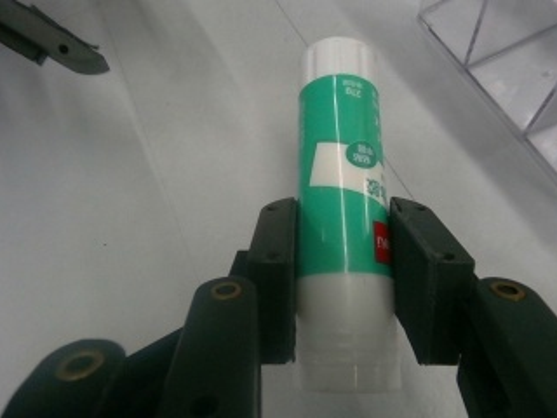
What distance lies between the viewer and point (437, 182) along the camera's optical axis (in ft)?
0.48

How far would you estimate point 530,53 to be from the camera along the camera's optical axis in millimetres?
159

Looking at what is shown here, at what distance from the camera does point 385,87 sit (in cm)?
17.0

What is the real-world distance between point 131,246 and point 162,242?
1.4 centimetres

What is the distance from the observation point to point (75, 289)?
166 mm

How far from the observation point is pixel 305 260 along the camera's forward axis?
0.09 m

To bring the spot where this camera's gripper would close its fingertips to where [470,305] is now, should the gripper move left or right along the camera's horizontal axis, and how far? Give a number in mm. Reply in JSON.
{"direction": "right", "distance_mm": 17}

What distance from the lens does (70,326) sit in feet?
0.53

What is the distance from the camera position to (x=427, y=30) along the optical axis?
17.7 cm

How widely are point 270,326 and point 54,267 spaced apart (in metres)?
0.14

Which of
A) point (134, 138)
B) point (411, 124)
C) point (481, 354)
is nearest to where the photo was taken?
point (481, 354)

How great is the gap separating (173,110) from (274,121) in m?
0.05

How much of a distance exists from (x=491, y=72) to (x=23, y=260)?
0.23 metres

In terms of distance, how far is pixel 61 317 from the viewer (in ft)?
0.53

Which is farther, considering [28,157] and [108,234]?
[28,157]

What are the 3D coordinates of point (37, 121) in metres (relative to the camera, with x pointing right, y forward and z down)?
(-0.126, 0.208, -0.046)

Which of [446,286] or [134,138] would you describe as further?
[134,138]

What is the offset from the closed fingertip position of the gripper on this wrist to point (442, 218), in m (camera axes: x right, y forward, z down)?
(0.046, 0.030, -0.003)

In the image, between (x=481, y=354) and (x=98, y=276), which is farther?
(x=98, y=276)

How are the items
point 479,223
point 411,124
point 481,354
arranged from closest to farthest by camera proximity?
point 481,354, point 479,223, point 411,124

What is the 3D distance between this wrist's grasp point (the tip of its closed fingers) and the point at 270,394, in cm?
6.6

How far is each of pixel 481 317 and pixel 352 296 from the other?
25mm

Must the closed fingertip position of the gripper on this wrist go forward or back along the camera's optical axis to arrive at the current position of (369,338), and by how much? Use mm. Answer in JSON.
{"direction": "back", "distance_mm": 35}

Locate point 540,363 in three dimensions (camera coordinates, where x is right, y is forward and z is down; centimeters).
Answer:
(3.5, 4.8, 2.1)

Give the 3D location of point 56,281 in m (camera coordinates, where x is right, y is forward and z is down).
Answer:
(-0.095, 0.170, 0.031)

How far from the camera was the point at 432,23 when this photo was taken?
0.18 m

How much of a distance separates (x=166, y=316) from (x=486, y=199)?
13.3 cm
